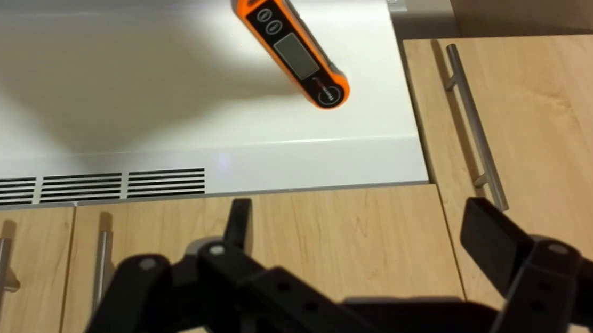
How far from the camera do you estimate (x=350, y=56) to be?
370 millimetres

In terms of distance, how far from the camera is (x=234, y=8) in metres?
0.319

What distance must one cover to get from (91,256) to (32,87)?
16.7 centimetres

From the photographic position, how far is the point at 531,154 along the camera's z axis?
1.500 ft

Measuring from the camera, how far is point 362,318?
0.080m

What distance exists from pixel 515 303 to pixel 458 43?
50.7cm

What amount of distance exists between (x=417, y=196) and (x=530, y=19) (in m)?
0.501

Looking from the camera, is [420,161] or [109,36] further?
[420,161]

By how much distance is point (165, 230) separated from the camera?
1.253 ft

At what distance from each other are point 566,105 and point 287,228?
1.254 ft

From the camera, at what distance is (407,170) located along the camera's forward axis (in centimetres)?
43.8

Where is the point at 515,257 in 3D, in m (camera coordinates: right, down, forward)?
(0.070, 0.029, 0.127)

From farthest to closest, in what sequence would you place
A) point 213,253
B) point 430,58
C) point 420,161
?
point 430,58 > point 420,161 > point 213,253

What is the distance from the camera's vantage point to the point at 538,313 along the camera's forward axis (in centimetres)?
8.4

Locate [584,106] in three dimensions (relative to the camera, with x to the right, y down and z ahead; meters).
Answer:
(0.355, -0.074, 0.494)

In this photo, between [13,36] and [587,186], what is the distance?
0.588 metres

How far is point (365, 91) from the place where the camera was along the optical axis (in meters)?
0.402

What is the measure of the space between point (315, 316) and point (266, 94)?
1.071 feet

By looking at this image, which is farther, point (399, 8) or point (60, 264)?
point (399, 8)

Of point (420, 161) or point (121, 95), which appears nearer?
point (121, 95)

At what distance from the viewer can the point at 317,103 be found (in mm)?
386

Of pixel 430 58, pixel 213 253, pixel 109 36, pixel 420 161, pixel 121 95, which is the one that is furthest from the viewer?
pixel 430 58

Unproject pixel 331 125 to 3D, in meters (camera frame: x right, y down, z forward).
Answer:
(0.038, -0.045, 0.428)
